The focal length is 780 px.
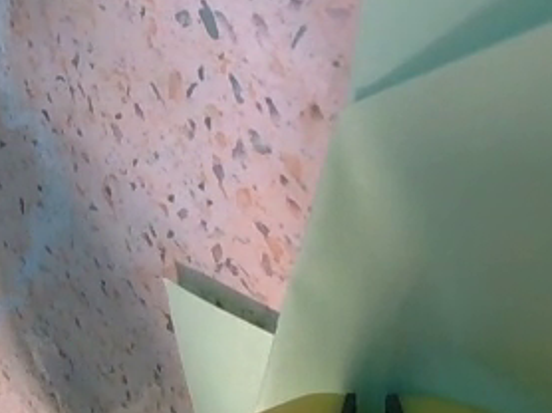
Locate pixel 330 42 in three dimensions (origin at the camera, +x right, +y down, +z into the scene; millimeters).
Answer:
(6, -18, 83)

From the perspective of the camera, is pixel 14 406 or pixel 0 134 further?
pixel 14 406

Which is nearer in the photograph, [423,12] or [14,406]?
[423,12]

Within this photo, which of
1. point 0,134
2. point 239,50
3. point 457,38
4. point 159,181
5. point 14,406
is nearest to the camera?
point 457,38

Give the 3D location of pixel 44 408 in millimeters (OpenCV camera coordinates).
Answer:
(-62, 54, 222)

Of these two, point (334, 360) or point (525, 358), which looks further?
point (334, 360)

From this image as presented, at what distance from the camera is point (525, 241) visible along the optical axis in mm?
73

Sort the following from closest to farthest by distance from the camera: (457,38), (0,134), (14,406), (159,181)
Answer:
(457,38) → (159,181) → (0,134) → (14,406)

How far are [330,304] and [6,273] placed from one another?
13.2 cm

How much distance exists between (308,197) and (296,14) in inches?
0.90

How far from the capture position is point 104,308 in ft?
0.536

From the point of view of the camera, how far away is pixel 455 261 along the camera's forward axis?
0.081 metres

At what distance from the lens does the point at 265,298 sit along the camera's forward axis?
0.113 m

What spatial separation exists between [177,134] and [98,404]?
0.093 m

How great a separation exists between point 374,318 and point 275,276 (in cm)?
1.9

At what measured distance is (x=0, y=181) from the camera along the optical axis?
18.7cm

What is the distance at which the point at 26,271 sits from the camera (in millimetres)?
194

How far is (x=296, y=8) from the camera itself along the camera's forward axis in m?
0.086

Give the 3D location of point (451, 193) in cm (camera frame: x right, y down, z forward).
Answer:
(1.8, -0.1, 7.8)

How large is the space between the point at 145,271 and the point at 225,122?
4.6 centimetres

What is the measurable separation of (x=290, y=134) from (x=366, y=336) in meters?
0.027

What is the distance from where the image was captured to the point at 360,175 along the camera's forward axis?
0.284 feet

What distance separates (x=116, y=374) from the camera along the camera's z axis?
0.170 meters
